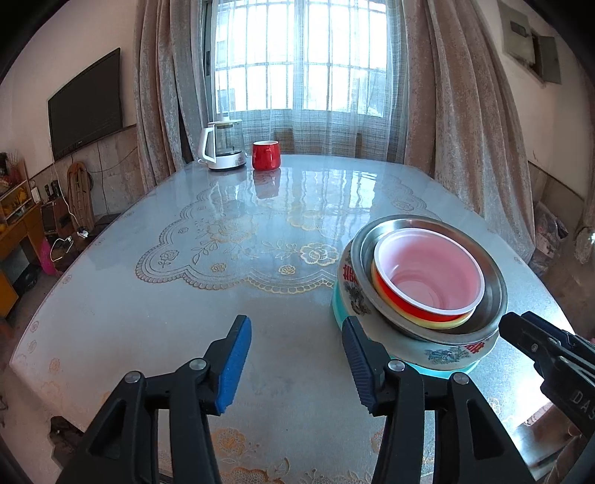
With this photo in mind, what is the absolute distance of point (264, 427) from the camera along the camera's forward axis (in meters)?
0.145

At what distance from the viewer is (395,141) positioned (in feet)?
3.310

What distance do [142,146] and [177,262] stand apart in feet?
3.861

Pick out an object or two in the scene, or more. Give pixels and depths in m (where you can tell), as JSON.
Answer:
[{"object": "white kettle", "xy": [223, 149], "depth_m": 0.657}, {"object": "red mug", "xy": [266, 155], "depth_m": 0.627}, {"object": "desk", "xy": [223, 305], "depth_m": 0.247}, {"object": "window curtain", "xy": [465, 93]}]

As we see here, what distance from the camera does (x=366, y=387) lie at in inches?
2.86

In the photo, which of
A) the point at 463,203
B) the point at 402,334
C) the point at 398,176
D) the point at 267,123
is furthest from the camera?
the point at 267,123

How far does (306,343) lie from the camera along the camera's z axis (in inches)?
8.36

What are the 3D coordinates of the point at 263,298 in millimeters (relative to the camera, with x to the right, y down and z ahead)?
(-38, 44, 259)

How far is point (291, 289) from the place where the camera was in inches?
10.72

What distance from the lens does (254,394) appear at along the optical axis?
169 mm

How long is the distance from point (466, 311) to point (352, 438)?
0.135m

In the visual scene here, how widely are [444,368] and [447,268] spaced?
115 mm

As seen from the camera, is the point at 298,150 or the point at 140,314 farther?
the point at 298,150

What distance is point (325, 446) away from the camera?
0.432ft

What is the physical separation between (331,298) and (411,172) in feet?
2.510

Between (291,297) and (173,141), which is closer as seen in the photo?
(291,297)

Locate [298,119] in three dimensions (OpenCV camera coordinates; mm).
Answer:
(14, -718, 1009)

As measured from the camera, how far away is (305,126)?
1024mm
